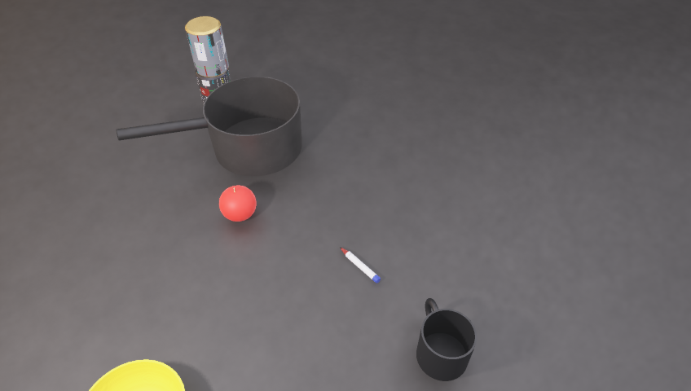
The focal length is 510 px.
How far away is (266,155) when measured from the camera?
1.049 meters

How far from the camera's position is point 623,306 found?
87.3cm

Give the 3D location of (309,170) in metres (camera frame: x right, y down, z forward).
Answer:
(-0.077, -0.053, 1.098)

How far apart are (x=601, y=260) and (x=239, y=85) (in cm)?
81.4

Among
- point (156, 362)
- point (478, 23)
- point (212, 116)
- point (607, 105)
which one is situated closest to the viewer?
point (156, 362)

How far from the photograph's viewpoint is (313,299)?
886mm

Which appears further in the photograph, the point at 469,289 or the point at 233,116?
the point at 233,116

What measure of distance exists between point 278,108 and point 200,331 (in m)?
0.549

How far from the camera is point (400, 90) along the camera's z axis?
129.1 centimetres

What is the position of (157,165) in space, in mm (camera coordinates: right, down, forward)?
(-406, -64, 1110)

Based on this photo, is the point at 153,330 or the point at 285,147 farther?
the point at 285,147

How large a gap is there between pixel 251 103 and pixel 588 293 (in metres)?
0.797

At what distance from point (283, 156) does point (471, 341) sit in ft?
1.748

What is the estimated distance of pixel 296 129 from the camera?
1071 mm

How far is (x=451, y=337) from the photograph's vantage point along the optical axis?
832 millimetres

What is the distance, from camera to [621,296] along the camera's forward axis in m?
0.887

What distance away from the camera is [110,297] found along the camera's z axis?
2.918 ft
